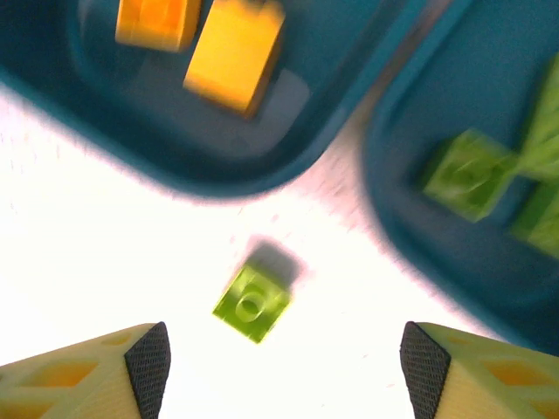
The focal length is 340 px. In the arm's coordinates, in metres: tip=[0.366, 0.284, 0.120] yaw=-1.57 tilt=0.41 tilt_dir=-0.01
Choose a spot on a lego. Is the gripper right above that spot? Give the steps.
Lego: pixel (251, 304)
Going straight down, the gripper lands at: (283, 264)
Error right in the picture ≈ -0.017 m
Error up in the picture ≈ -0.017 m
Picture right, in the arm's axes = (cos(yaw), sin(yaw)) = (cos(-1.57), sin(-1.57)) = (0.001, -1.000)
Picture up, in the arm's axes = (-sin(yaw), cos(yaw)) = (1.000, 0.001)
Move = error right * picture right + error up * picture up = -0.017 * (0.001, -1.000) + (-0.017) * (1.000, 0.001) = (-0.017, 0.017) m
Target = tip + move = (0.366, 0.284) + (-0.017, 0.017) = (0.349, 0.301) m
Length of the move = sqrt((-0.017)^2 + 0.017^2) = 0.024 m
Lined up (within 0.02 m)? 0.024 >= 0.02, so no
